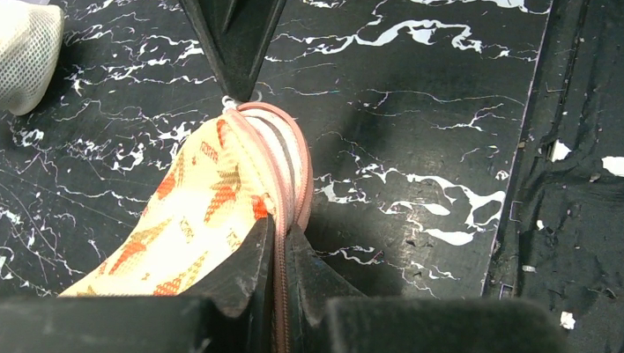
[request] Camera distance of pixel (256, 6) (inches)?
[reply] Roughly 7.5 inches from the viewpoint.
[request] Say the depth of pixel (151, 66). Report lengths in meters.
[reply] Maybe 0.415 meters.
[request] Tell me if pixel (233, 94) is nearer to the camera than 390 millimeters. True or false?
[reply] true
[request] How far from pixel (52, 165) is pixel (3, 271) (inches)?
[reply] roughly 4.9 inches
